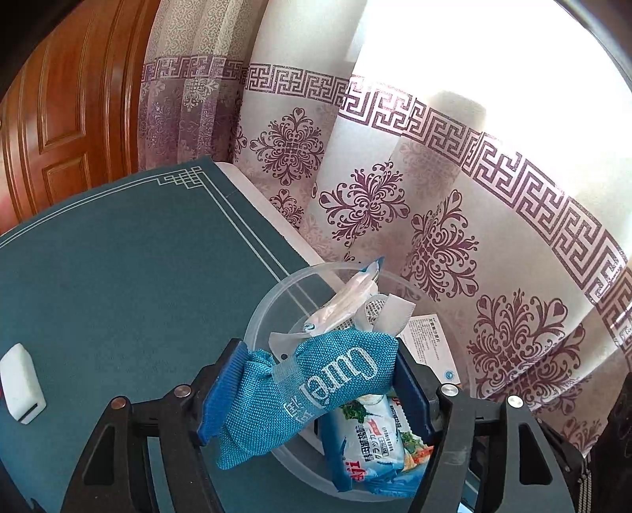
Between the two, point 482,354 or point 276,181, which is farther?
point 276,181

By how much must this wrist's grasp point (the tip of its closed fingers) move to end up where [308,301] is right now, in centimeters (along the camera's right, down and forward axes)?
(-0.9, -1.2, 9.7)

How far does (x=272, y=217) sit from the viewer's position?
12.97 inches

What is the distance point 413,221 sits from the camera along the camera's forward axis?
30.0 centimetres

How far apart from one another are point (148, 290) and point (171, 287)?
0.025 m

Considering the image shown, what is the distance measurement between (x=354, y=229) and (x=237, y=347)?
0.228 metres

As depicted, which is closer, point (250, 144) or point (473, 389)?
point (473, 389)

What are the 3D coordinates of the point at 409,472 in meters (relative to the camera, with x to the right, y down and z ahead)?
(0.053, 0.115, 0.102)

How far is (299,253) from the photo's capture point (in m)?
0.291

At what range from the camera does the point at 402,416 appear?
130 mm

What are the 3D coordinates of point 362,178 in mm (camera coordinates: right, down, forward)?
(46, -105, 240)

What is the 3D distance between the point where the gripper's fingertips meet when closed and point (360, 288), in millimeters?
98

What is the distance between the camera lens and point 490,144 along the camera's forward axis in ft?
0.494

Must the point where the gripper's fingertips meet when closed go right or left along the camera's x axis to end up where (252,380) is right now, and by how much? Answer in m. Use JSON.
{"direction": "left", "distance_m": 0.028}

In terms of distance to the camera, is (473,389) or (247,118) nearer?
(473,389)

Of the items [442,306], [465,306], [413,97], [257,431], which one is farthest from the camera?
[442,306]

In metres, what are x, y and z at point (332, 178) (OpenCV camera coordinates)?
(0.016, -0.106, 0.244)

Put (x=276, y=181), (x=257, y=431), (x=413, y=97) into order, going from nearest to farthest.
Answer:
(x=257, y=431) → (x=413, y=97) → (x=276, y=181)

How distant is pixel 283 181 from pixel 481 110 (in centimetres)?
34.7

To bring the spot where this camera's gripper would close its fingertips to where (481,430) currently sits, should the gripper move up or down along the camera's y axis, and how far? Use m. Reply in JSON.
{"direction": "down", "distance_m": 0.017}

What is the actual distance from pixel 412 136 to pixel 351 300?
8.10 inches

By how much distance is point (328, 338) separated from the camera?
10.1cm

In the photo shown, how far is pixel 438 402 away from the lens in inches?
2.64

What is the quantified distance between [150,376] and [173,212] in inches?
8.56

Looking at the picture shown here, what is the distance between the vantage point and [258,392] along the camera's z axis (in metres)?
0.092

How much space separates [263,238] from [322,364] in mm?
225

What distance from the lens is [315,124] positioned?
1.128 ft
